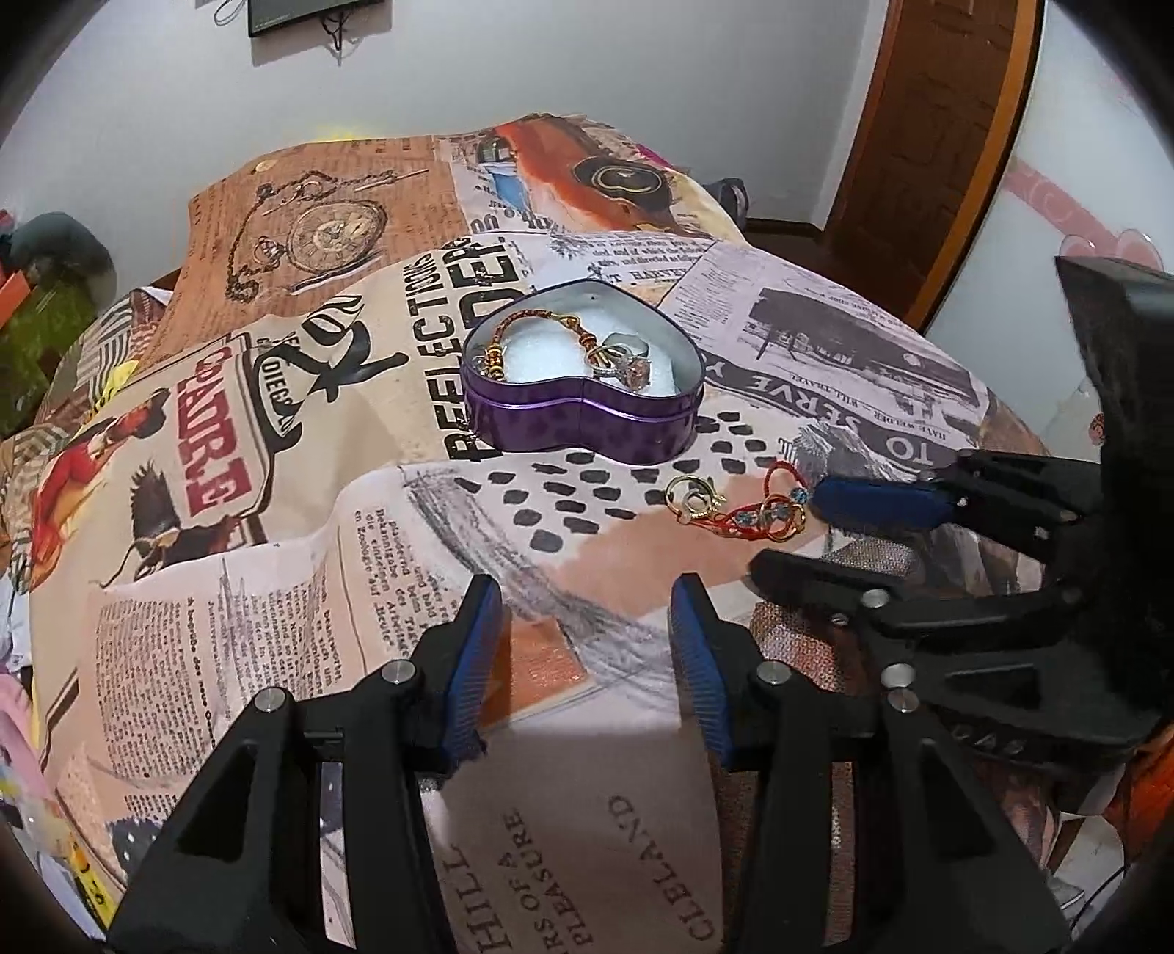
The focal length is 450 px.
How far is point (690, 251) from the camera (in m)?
0.32
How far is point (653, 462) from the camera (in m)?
0.18
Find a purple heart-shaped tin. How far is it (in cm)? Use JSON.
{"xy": [625, 425], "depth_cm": 17.1}
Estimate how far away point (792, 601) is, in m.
0.13
